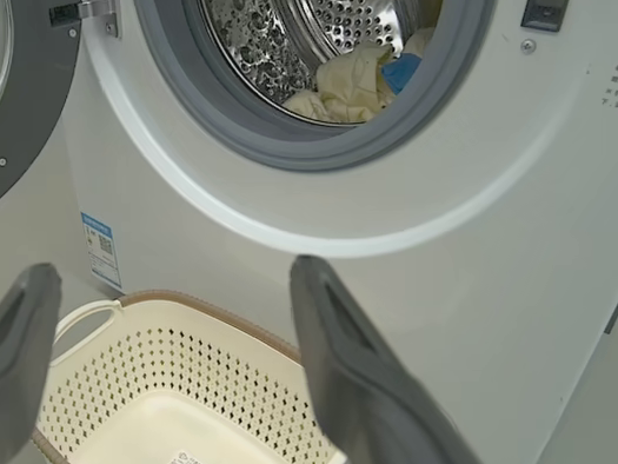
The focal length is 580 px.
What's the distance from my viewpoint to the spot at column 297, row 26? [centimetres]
75.3 cm
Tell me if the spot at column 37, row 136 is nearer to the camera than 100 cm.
yes
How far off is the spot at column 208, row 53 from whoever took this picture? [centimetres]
59.7 cm
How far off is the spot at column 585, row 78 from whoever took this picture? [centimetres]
37.5 cm
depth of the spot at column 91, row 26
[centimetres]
58.0 cm
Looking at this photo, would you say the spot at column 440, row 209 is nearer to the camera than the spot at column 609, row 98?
no
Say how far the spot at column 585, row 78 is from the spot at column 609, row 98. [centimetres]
1.7 cm
